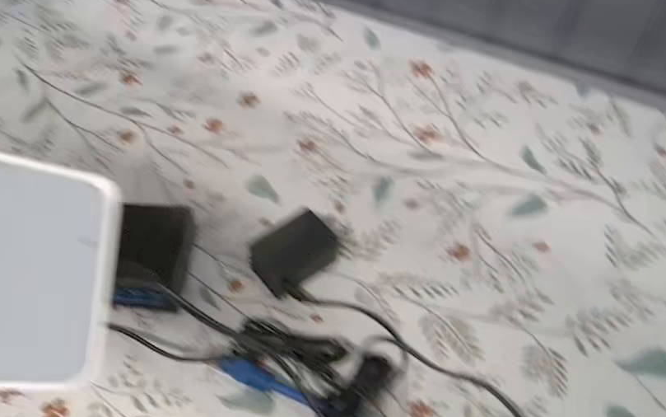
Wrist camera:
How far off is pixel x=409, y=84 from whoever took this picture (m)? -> About 0.511 m.
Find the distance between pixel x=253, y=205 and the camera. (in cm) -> 41.6 cm from the camera.
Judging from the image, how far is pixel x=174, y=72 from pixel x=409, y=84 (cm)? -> Best guess: 20.6 cm.
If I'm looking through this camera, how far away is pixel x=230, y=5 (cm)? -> About 58.2 cm.
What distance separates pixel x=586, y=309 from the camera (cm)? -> Its depth is about 38.0 cm.
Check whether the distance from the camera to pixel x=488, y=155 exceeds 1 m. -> no
